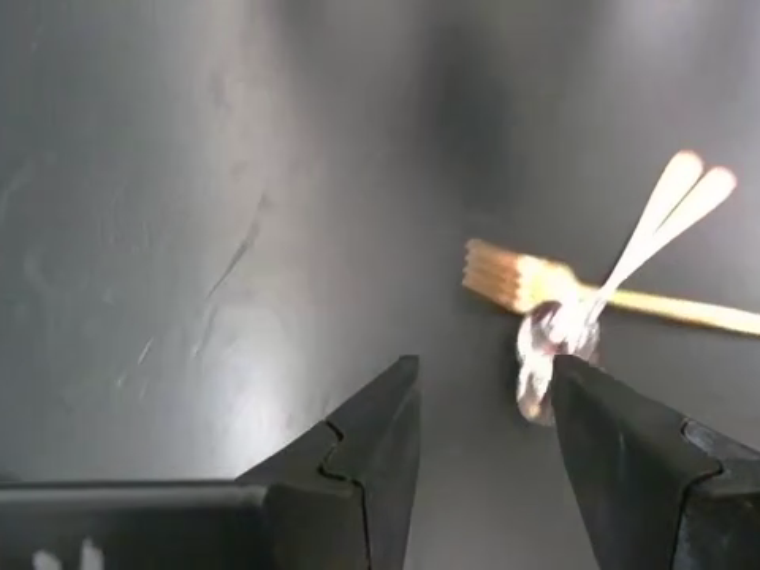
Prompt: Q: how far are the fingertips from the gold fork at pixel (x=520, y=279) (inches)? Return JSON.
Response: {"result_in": 6.0}

